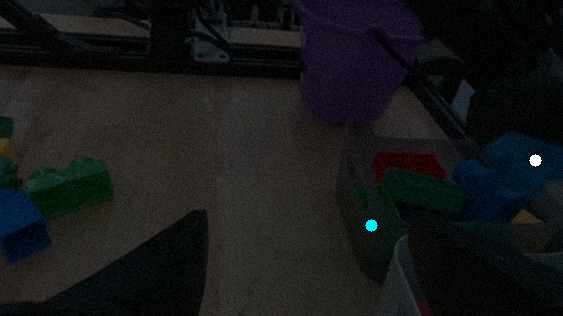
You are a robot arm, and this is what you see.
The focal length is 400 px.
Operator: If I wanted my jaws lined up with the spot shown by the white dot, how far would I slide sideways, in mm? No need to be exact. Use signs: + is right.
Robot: +185
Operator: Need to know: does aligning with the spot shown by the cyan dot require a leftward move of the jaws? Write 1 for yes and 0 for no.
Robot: 0
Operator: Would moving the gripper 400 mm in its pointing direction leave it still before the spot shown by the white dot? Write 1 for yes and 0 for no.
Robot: 0
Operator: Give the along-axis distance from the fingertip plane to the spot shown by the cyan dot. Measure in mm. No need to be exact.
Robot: 164
